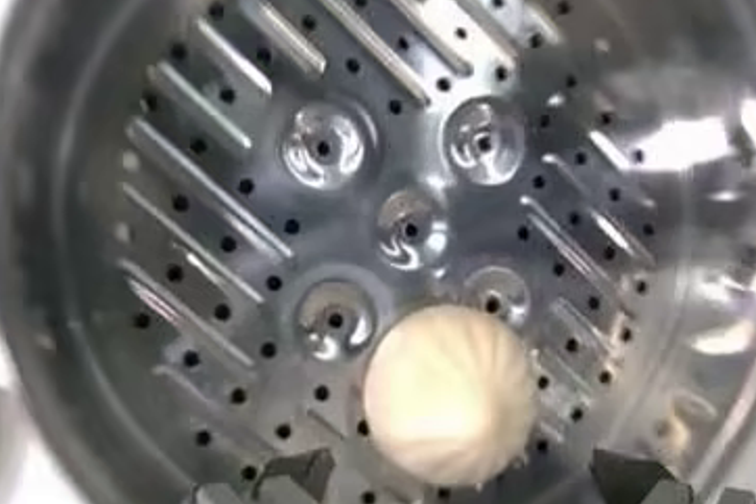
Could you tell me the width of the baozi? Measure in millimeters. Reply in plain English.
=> The baozi: about 72 millimetres.
